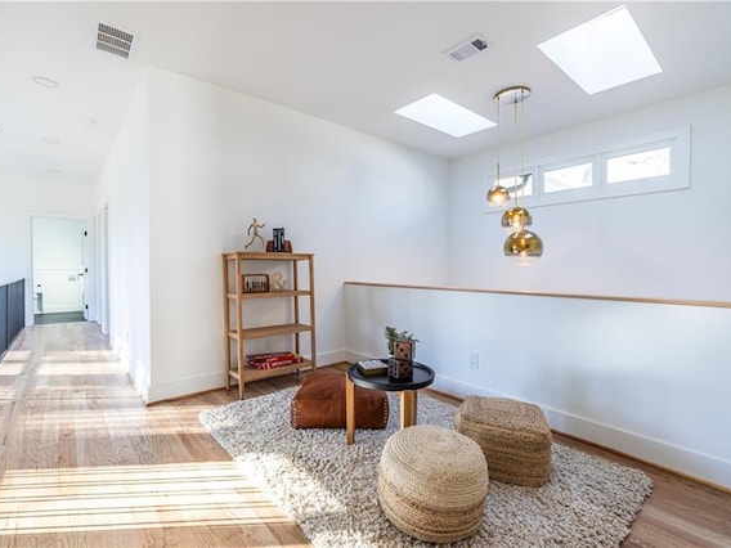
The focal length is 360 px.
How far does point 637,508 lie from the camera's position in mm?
1803

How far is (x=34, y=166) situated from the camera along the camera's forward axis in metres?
5.70

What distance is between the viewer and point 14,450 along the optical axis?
222cm

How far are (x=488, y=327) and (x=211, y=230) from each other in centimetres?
264

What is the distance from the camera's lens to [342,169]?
446 cm

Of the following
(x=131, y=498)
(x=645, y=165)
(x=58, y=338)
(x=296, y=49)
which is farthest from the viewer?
(x=58, y=338)

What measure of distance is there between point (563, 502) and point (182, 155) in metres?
3.69

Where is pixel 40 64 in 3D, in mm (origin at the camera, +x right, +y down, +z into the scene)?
(-2691, -1730, 2887)

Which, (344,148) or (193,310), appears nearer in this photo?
(193,310)

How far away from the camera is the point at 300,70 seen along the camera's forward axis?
10.3 ft

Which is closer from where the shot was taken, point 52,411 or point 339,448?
point 339,448

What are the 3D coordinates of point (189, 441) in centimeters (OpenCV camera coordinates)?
(-119, 114, 240)

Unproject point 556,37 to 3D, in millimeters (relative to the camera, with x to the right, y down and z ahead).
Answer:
(1479, -1833, 2829)

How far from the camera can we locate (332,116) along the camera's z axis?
4146mm

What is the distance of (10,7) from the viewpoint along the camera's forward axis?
2.25m

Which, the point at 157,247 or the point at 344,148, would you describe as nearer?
the point at 157,247

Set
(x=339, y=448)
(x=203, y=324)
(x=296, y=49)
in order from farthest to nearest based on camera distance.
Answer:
(x=203, y=324) → (x=296, y=49) → (x=339, y=448)

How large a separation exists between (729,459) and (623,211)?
117 inches

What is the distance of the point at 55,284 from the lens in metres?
8.71

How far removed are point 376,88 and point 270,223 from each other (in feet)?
5.59

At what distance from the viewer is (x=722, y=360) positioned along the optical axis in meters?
2.03

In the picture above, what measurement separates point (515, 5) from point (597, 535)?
3003mm

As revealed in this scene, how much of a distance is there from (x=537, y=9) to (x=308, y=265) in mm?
2984
